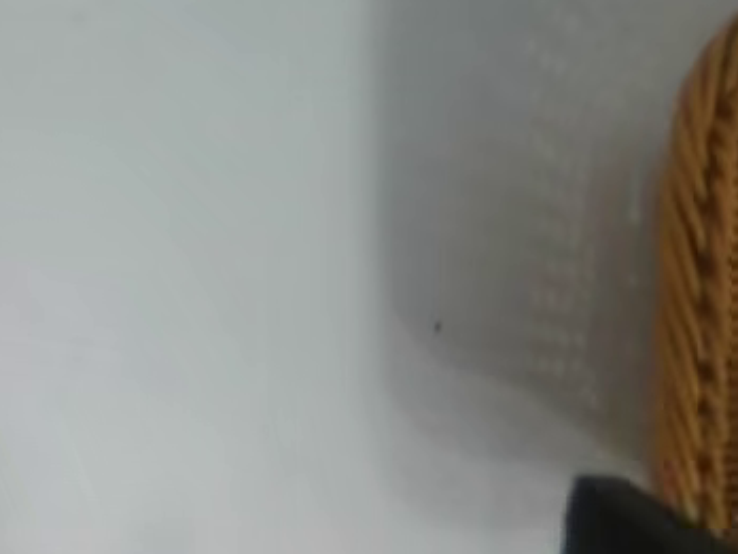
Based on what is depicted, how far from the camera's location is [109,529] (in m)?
0.336

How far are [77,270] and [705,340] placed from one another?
0.581 ft

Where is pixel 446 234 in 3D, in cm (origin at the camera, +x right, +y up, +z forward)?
(2.3, 1.3, 34.0)

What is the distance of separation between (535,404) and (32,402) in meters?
0.157

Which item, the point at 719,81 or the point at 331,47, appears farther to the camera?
the point at 331,47

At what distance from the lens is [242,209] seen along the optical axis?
0.330 metres

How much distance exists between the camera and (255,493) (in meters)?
0.342

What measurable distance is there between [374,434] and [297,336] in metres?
0.040

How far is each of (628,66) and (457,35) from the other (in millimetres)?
53

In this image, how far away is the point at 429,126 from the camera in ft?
1.100

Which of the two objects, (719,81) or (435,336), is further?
(435,336)

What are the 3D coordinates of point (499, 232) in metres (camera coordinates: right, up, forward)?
(0.039, 0.014, 0.343)

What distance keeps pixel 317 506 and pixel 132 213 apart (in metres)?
0.109

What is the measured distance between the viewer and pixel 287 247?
13.11 inches

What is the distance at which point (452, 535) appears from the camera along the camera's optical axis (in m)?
0.354

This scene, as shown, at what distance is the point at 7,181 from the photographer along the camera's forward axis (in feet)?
1.043

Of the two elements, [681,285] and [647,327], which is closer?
[681,285]

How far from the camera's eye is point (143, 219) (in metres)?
0.325

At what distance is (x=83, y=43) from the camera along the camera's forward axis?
12.46 inches

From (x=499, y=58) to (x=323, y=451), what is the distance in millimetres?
131

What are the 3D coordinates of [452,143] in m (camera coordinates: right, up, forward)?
(0.025, 0.040, 0.337)
